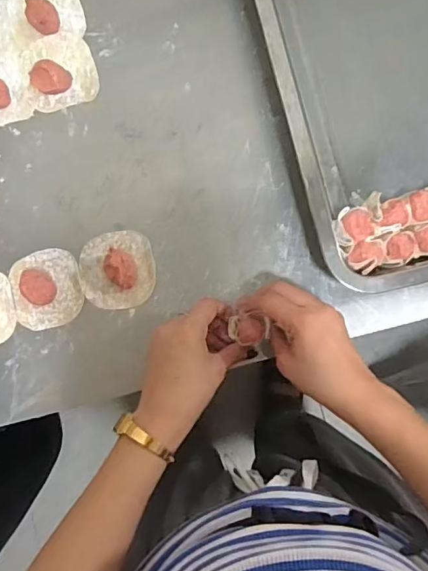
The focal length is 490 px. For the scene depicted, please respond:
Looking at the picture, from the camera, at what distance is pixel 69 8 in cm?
51.1

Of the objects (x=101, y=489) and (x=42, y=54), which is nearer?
(x=101, y=489)

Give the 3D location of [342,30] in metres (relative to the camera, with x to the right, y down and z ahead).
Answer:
(0.127, -0.258, 0.523)

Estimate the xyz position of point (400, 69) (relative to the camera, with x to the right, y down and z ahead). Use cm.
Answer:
(18.4, -21.7, 52.7)

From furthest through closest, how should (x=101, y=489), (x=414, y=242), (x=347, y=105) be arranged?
(x=347, y=105), (x=414, y=242), (x=101, y=489)

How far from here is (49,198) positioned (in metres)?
0.49

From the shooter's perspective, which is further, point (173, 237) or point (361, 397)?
point (173, 237)

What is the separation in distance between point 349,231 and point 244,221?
9.9 centimetres

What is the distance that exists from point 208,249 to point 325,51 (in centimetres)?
23.3

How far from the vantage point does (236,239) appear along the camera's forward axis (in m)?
0.50

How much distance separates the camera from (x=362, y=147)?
0.52 metres

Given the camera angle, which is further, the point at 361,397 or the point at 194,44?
the point at 194,44

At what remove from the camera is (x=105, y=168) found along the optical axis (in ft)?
1.63

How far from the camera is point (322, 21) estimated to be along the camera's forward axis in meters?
0.52

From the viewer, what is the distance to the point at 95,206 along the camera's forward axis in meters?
0.49

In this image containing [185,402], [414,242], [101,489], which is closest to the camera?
[101,489]

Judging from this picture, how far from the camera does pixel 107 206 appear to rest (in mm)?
492

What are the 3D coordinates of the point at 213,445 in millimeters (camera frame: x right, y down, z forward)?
(-6, 406, 1247)

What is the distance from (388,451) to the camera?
37.8 cm

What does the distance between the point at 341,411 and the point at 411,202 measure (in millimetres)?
204

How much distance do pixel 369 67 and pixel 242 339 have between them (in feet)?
1.01

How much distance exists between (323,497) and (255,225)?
0.25 metres

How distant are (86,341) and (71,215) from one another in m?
0.13
